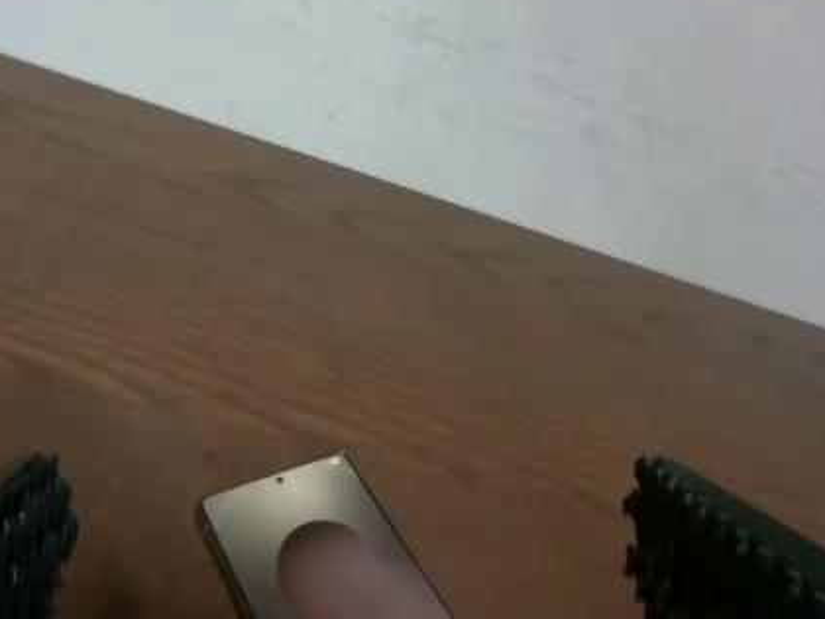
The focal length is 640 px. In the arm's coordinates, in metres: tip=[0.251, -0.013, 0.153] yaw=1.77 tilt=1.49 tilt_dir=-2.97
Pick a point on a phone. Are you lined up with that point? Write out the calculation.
Phone: at (313, 557)
Going straight down, the gripper lands: below the image
Gap right in the image ~ 0.037 m
Gap up in the image ~ 0.096 m
Image right, in the arm's axes = (cos(yaw), sin(yaw)) = (cos(1.77), sin(1.77)) = (-0.198, 0.980)
Image up, in the arm's axes = (-sin(yaw), cos(yaw)) = (-0.980, -0.198)
Move = gap right * image right + gap up * image up = 0.037 * (-0.198, 0.980) + 0.096 * (-0.980, -0.198) = (-0.101, 0.017) m
Target = tip + move = (0.251, -0.013) + (-0.101, 0.017) = (0.150, 0.004) m
Length of the move = sqrt((-0.101)**2 + 0.017**2) = 0.102 m
Lined up (within 0.02 m)? 0.102 >= 0.02, so no
